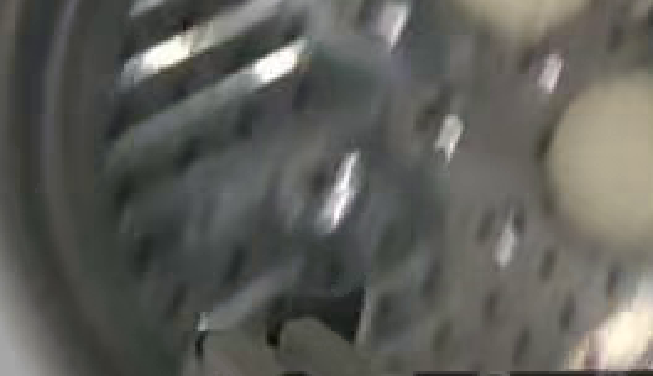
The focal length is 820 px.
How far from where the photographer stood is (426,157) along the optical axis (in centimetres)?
33.7

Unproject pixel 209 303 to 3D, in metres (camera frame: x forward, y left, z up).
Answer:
(0.330, 0.042, -0.043)

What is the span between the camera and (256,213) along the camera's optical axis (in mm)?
332

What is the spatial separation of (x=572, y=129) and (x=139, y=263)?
176 mm

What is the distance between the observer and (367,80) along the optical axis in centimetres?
33.5

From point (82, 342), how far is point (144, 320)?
0.137ft

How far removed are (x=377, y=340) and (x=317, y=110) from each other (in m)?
0.095

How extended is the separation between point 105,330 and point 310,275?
0.250ft

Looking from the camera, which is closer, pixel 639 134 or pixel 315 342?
pixel 315 342

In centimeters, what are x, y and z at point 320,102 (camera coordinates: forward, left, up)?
(33.4, 0.2, 3.4)

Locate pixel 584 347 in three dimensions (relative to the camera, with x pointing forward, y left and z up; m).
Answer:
(0.342, -0.110, -0.069)

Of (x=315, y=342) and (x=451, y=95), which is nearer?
(x=315, y=342)

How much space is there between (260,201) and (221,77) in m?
0.050

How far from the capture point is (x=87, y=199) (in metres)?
0.316

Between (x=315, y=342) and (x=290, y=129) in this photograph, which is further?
(x=290, y=129)

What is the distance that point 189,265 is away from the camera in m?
0.329

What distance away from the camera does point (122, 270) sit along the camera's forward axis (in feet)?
1.057

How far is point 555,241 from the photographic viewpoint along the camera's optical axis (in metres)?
0.341

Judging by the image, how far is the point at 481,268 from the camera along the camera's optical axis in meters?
0.340

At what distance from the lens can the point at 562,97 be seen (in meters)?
0.337

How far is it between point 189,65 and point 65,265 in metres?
0.085
